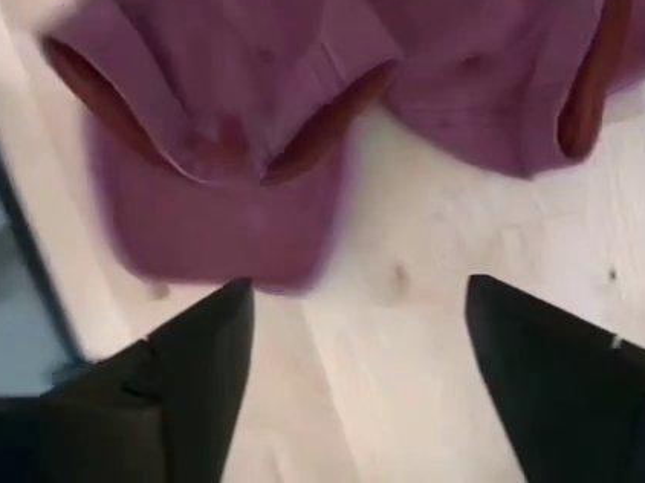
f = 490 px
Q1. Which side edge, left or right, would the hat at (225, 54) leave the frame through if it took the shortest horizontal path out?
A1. Left

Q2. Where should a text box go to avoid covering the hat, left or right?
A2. Right

